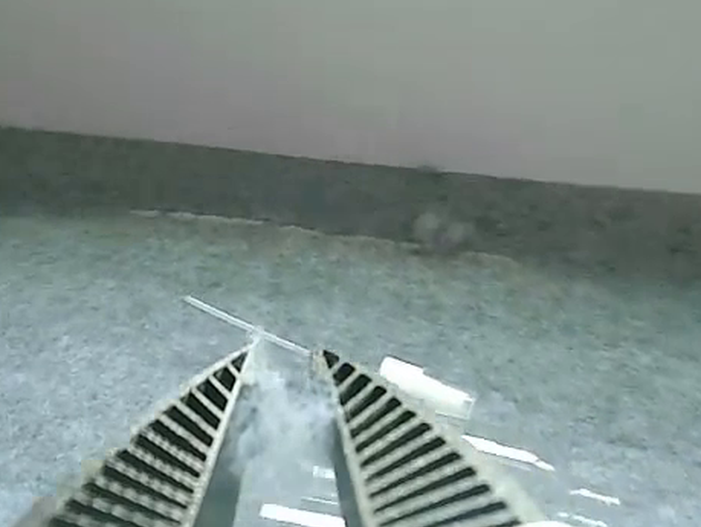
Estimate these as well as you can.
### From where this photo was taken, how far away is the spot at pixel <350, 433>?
In this image, the depth of the spot at pixel <350, 433> is roughly 10.7cm.

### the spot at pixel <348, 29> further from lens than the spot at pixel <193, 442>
yes

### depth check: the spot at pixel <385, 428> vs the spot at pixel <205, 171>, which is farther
For the spot at pixel <385, 428> versus the spot at pixel <205, 171>, the deeper object is the spot at pixel <205, 171>.

